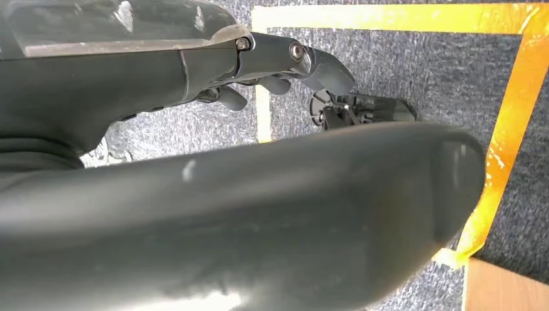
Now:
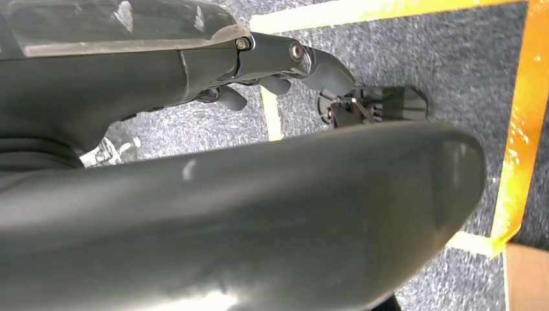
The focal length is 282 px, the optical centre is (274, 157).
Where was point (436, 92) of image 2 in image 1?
[425, 110]
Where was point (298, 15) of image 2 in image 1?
[301, 13]
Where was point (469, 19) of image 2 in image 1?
[465, 43]
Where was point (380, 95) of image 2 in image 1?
[373, 105]
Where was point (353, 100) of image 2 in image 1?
[346, 106]
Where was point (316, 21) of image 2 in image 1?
[319, 21]
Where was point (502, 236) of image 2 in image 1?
[466, 251]
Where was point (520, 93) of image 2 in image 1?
[502, 121]
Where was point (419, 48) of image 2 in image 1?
[416, 64]
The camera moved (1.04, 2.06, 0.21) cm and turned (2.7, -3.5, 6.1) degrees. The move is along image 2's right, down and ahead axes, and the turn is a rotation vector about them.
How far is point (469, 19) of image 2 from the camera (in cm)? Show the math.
Match in image 1: (465, 43)
Lens distortion: small
Corrected for the turn = (465, 43) rotated by (-2.7, 3.5, -6.1) degrees = (474, 33)
Disparity in y = 33 - 19 = 14 px
Pixels from centre = 33 - 157 = -124 px
Depth = (focal length * move down - pixels from centre * move ahead) / disparity = (282 * 2.06 - (-124) * 0.21) / 14 = (580.92 - (-26.04)) / 14 = 606.96 / 14 = 43.4 cm
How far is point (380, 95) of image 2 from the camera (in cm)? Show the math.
Match in image 1: (373, 105)
Lens distortion: small
Corrected for the turn = (373, 105) rotated by (-2.7, 3.5, -6.1) degrees = (386, 106)
Disparity in y = 106 - 95 = 11 px
Pixels from centre = 106 - 157 = -51 px
Depth = (focal length * move down - pixels from centre * move ahead) / disparity = (282 * 2.06 - (-51) * 0.21) / 11 = (580.92 - (-10.71)) / 11 = 591.63 / 11 = 53.8 cm
